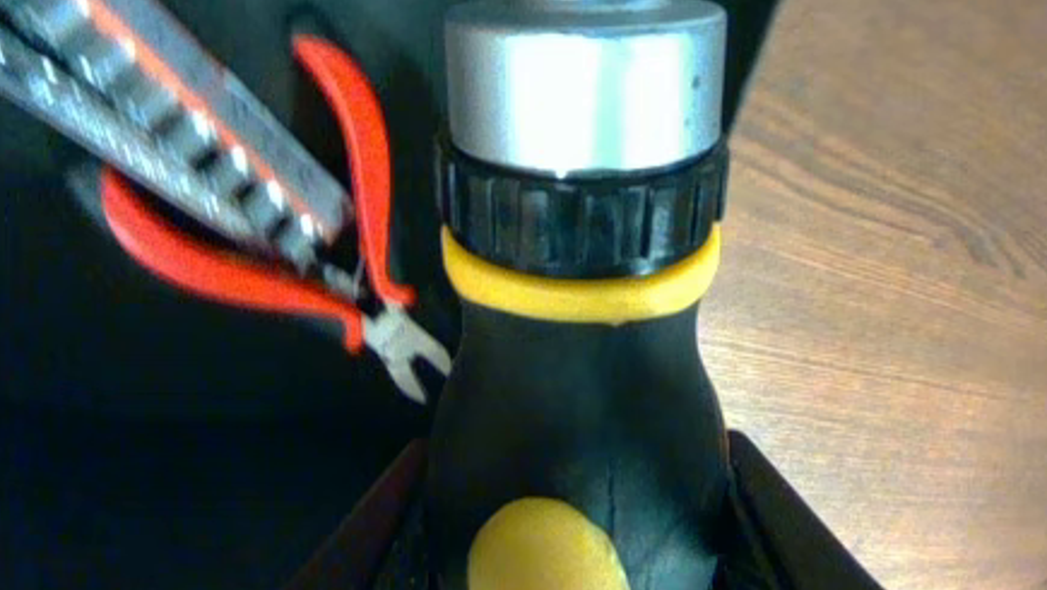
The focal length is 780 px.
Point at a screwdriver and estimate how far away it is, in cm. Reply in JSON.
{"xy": [578, 482], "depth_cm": 7.2}
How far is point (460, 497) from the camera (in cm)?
7.5
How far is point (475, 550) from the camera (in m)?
0.073
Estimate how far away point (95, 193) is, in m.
0.184
